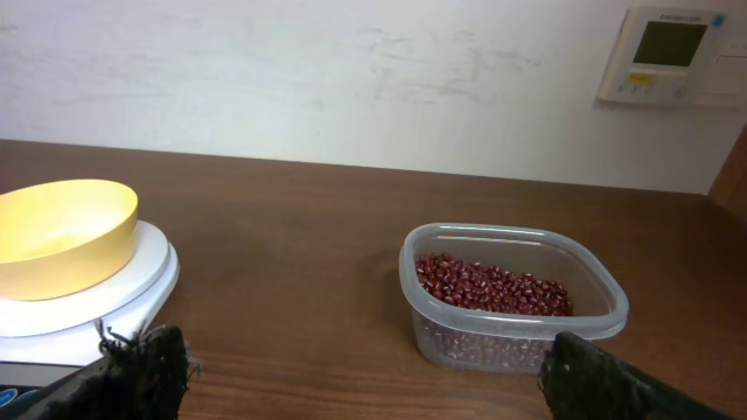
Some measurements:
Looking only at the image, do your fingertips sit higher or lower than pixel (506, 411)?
higher

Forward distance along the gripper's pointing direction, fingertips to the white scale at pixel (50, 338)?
0.128 m

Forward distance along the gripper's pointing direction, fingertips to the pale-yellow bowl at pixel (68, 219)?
0.223 m

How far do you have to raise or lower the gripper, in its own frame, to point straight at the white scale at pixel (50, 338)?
down 0.121 m

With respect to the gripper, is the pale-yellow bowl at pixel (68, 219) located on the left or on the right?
left

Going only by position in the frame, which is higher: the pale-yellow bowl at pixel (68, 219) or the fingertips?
the pale-yellow bowl at pixel (68, 219)

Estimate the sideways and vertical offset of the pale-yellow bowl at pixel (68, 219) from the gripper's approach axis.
left 0.268 m / down 0.075 m

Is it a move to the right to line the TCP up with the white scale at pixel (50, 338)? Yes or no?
no

